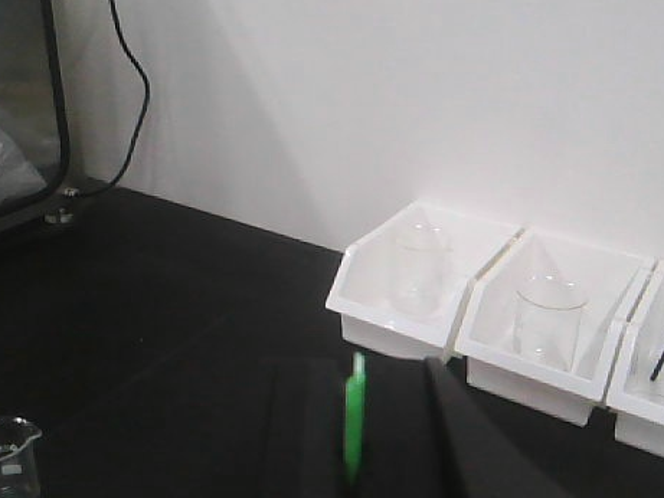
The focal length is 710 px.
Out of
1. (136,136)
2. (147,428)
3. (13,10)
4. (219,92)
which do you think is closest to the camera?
(147,428)

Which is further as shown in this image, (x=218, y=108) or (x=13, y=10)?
(x=218, y=108)

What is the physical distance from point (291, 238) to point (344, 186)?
0.141m

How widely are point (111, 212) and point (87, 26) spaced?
1.034 feet

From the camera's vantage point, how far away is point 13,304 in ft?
3.058

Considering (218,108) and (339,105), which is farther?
(218,108)

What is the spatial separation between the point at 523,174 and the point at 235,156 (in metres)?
0.469

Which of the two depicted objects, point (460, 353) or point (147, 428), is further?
point (460, 353)

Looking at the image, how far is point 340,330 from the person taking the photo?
89.3cm

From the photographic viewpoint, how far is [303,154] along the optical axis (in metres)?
1.065

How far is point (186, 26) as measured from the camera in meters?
1.094

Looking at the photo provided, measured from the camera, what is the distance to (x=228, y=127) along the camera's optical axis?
1122 millimetres

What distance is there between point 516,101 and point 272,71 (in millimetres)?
368

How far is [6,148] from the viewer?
104.7 cm

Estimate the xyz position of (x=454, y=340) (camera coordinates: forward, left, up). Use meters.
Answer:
(0.783, -0.135, -0.101)

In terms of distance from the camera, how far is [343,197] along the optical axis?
1.056 m

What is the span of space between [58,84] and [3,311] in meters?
0.358

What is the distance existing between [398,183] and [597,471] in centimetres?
46.5

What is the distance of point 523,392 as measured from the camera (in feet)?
2.481

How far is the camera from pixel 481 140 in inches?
35.68

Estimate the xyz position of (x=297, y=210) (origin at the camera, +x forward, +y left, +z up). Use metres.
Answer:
(1.111, 0.054, 0.060)

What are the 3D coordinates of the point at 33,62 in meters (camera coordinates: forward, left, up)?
(1.039, 0.431, 0.271)

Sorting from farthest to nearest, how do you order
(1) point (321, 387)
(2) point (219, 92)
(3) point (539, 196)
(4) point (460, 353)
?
1. (2) point (219, 92)
2. (3) point (539, 196)
3. (4) point (460, 353)
4. (1) point (321, 387)
